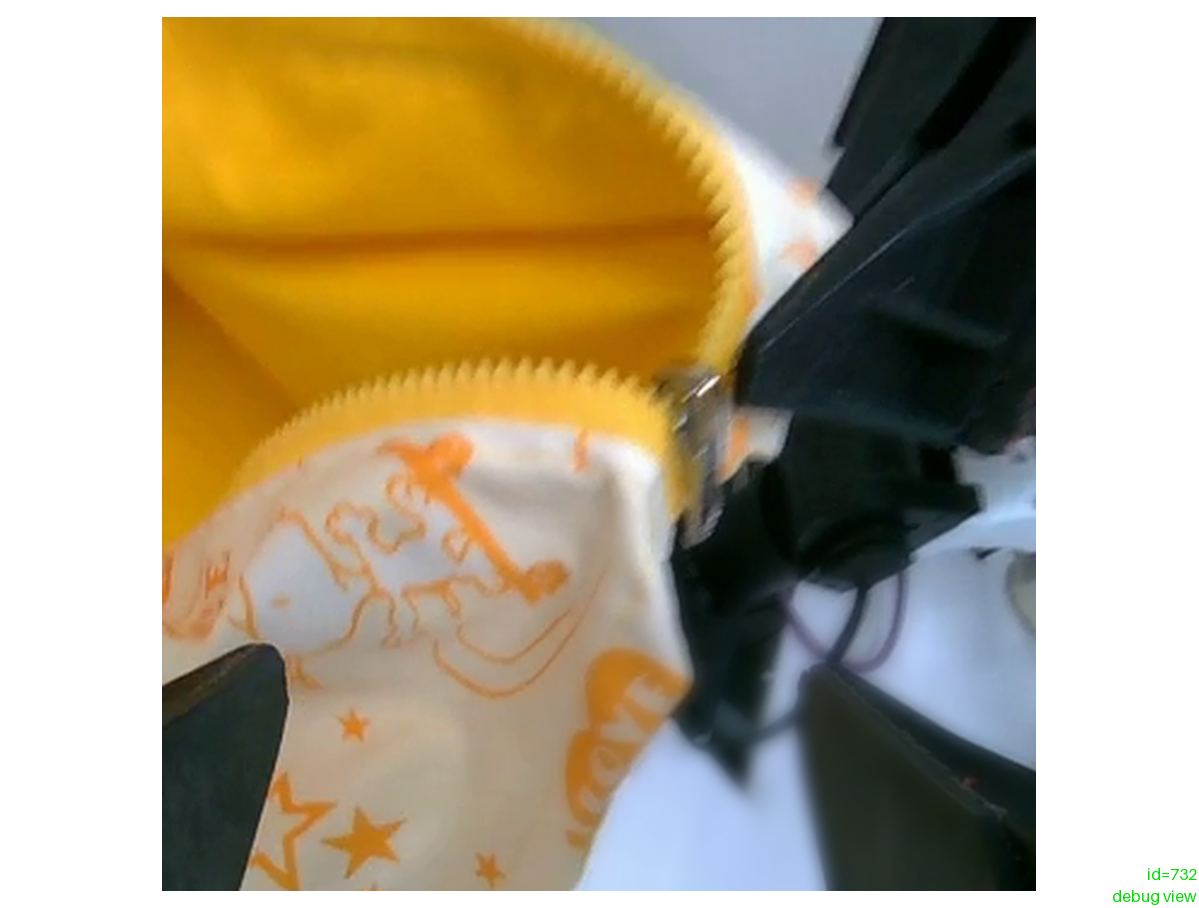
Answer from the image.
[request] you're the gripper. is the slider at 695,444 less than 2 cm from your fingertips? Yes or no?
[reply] no
